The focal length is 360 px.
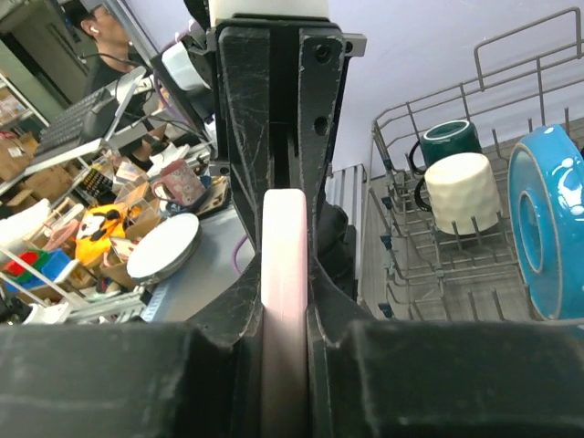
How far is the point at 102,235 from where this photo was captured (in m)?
2.514

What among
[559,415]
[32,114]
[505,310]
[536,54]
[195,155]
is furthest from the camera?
[32,114]

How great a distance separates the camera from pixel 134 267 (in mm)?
841

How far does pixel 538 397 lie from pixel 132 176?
3.314 m

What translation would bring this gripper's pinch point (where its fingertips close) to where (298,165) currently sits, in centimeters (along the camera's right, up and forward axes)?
(0.5, 4.4, 2.7)

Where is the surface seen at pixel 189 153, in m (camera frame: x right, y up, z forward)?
(-0.429, 0.267, 1.470)

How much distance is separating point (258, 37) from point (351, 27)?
0.554 meters

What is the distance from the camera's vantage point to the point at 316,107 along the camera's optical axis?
172 millimetres

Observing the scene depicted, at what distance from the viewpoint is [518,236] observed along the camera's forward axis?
0.397 meters

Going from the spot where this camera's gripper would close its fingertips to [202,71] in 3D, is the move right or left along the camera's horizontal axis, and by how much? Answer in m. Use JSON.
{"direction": "left", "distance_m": 0.080}

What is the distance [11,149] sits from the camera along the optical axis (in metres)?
3.702

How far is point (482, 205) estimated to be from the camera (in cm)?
45.9

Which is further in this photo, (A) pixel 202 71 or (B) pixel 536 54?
(B) pixel 536 54

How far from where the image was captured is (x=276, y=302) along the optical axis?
0.089m

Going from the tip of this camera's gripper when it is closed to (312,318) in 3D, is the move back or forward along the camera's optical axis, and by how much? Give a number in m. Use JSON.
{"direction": "back", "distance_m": 0.068}

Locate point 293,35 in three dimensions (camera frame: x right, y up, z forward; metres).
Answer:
(0.000, 0.087, 0.168)

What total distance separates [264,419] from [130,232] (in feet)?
8.779

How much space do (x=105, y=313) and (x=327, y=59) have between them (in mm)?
847

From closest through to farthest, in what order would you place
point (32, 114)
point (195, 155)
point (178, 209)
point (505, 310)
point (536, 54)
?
point (505, 310) < point (536, 54) < point (178, 209) < point (195, 155) < point (32, 114)

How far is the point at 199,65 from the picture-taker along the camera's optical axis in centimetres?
31.6

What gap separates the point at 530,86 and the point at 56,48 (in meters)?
5.129

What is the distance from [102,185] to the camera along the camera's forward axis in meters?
3.594

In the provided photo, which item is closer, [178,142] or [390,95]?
[390,95]

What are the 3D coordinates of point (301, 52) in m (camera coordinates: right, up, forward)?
(0.004, 0.076, 0.163)

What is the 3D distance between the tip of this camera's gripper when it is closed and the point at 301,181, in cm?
4.4

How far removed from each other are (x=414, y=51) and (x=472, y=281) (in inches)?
16.52

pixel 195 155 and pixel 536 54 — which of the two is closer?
pixel 536 54
